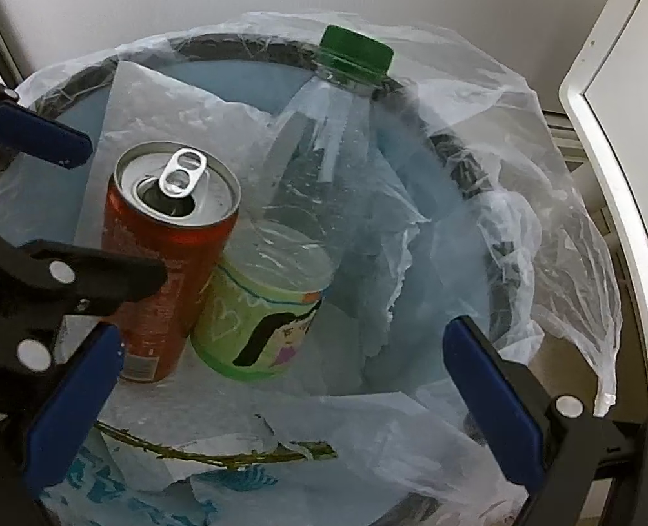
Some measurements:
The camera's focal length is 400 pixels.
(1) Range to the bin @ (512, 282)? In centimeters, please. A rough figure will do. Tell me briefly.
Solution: In camera coordinates, the bin @ (512, 282) has a depth of 14 centimeters.
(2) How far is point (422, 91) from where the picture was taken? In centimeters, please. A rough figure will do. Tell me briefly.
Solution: The estimated depth of point (422, 91) from the camera is 17 centimeters.
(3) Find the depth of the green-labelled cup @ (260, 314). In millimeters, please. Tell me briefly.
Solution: The estimated depth of the green-labelled cup @ (260, 314) from the camera is 192 millimeters.
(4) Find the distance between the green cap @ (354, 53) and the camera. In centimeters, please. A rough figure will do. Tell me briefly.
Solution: The camera sees the green cap @ (354, 53) at a depth of 15 centimeters.
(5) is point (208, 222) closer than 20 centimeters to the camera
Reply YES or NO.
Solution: YES
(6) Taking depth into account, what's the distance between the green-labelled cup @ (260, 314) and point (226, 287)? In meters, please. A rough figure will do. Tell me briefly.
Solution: The 3D distance between the green-labelled cup @ (260, 314) and point (226, 287) comes to 0.02 meters.
